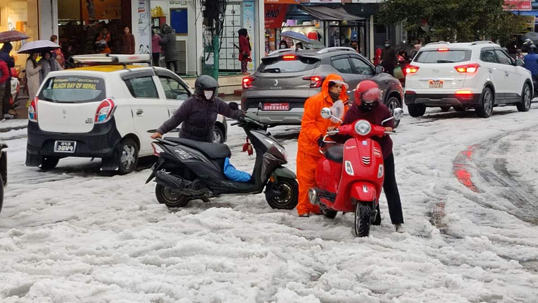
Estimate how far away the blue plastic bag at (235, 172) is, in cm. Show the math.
Opposite edges: (224, 161), (249, 180)
Actual span ≈ 35.4 cm
Span in pixels = √((249 - 224)² + (180 - 161)²) = 31 px
Focal length ≈ 900 px
Depth = focal length × actual span / span in pixels = 900 × 35.4 / 31 = 1027.7 cm
